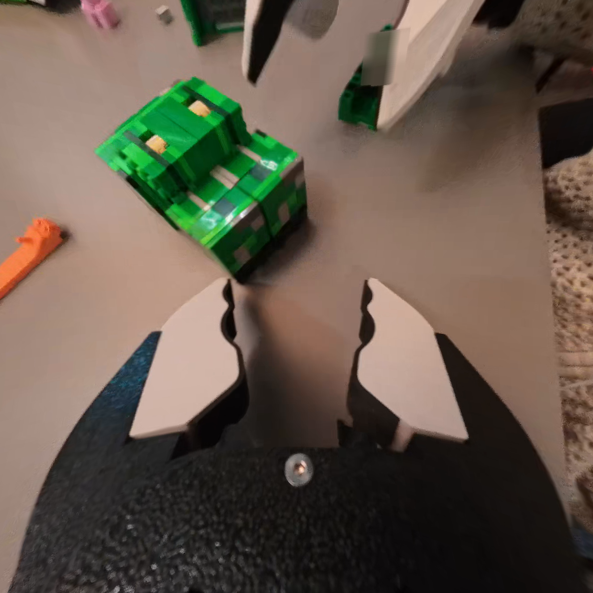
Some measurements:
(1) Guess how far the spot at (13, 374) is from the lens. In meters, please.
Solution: around 0.152 m
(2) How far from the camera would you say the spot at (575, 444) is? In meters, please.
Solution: around 0.136 m
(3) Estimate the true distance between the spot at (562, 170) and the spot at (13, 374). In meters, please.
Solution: around 0.379 m
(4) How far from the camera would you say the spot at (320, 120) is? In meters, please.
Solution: around 0.192 m
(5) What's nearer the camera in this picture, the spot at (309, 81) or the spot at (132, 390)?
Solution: the spot at (132, 390)
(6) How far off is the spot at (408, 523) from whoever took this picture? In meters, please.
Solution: around 0.043 m
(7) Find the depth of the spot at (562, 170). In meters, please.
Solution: around 0.170 m
